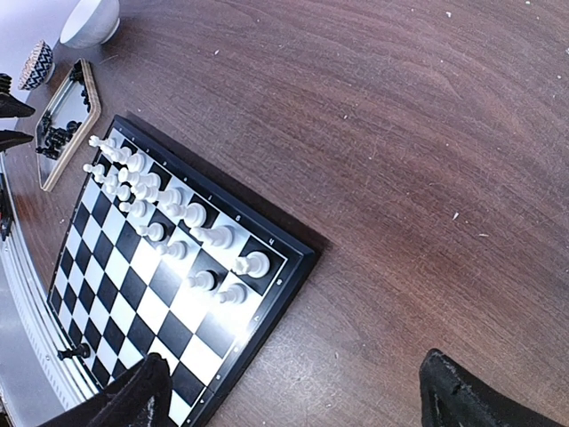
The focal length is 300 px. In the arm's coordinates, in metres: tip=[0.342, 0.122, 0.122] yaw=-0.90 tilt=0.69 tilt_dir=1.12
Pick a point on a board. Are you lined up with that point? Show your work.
Board: at (119, 298)
Going straight down, the gripper lands at: (349, 320)
Error right in the picture ≈ -0.215 m
Error up in the picture ≈ 0.006 m
Picture right, in the arm's axes = (cos(yaw), sin(yaw)) = (cos(-0.90), sin(-0.90)) = (0.622, -0.783)
Picture up, in the arm's axes = (-sin(yaw), cos(yaw)) = (0.783, 0.622)
Move = error right * picture right + error up * picture up = -0.215 * (0.622, -0.783) + 0.006 * (0.783, 0.622) = (-0.129, 0.172) m
New position = tip + move = (0.342, 0.122) + (-0.129, 0.172) = (0.213, 0.294) m
Length of the move = sqrt((-0.129)^2 + 0.172^2) = 0.215 m
Lined up (within 0.02 m)? 0.215 >= 0.02, so no
